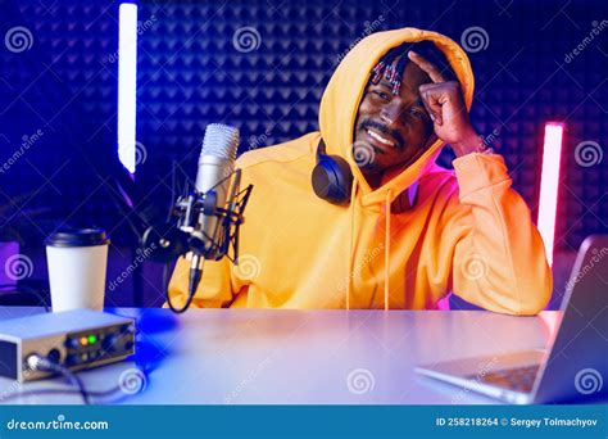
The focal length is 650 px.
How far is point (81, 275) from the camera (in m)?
0.96
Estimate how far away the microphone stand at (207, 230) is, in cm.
86.7
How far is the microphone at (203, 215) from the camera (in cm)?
88.2
